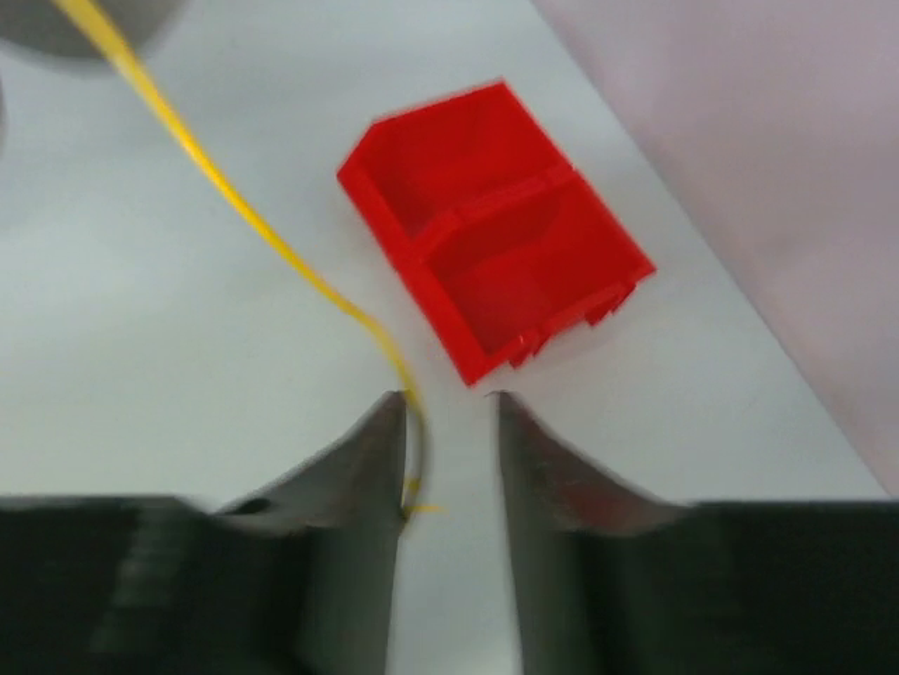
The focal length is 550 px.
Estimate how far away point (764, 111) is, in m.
0.481
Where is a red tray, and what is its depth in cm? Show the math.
Position in the image: (507, 249)
Edges: (400, 275), (573, 167)
Span in the image = sqrt((573 - 400)**2 + (275 - 167)**2) = 204 px
Actual span ~ 18.2 cm
Distance from the camera = focal length * actual span / span in the image = 550 * 18.2 / 204 = 49.1 cm
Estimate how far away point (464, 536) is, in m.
0.423
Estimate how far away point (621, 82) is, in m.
0.622
